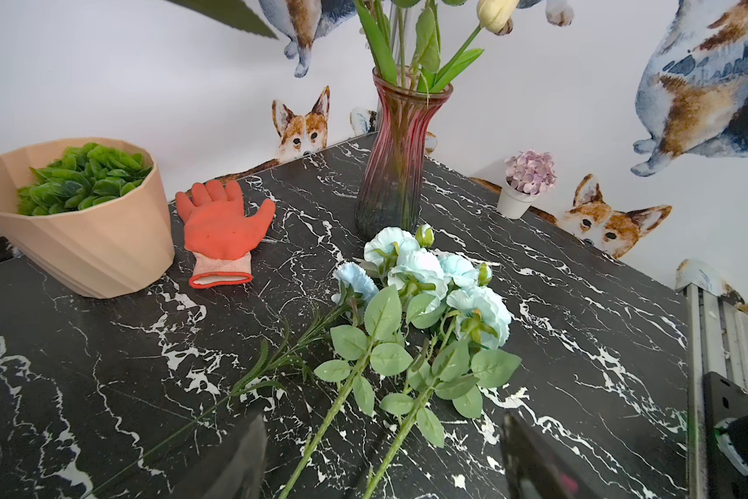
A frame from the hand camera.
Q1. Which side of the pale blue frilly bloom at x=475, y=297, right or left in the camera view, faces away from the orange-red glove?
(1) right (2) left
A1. 1

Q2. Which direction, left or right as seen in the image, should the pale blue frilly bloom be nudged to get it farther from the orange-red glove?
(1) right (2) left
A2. 1

